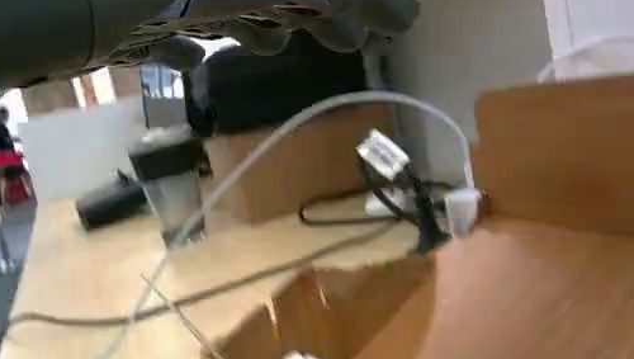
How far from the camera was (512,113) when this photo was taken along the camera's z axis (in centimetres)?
22.4

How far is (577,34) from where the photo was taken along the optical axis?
331 millimetres

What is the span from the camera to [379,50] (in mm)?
757

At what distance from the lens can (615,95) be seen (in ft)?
0.620

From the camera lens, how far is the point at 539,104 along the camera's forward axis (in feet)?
0.700
